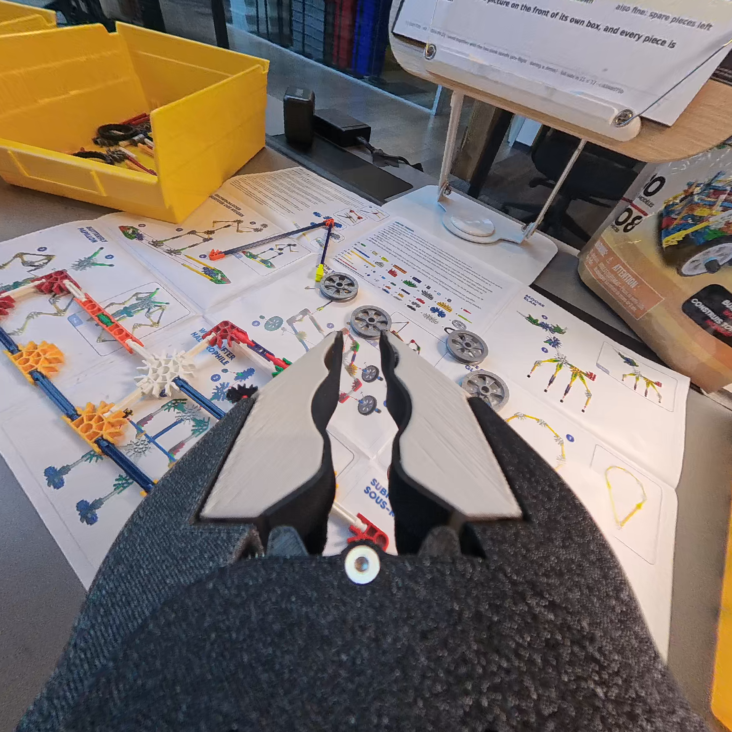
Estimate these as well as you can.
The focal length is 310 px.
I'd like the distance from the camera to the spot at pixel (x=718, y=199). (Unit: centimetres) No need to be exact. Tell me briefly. The camera is separated from the spot at pixel (x=718, y=199) by 28 cm.
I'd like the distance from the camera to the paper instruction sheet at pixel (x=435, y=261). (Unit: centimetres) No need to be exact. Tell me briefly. The camera is separated from the paper instruction sheet at pixel (x=435, y=261) by 37 cm.
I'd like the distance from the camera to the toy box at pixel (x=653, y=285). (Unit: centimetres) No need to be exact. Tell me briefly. The camera is separated from the toy box at pixel (x=653, y=285) by 32 cm.
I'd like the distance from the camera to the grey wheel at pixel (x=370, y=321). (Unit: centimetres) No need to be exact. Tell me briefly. The camera is separated from the grey wheel at pixel (x=370, y=321) by 29 cm.
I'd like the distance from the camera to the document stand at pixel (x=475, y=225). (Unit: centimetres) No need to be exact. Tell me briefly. The camera is separated from the document stand at pixel (x=475, y=225) by 42 cm.
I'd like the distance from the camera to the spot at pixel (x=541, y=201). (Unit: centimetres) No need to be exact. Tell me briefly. The camera is separated from the spot at pixel (x=541, y=201) by 231 cm.
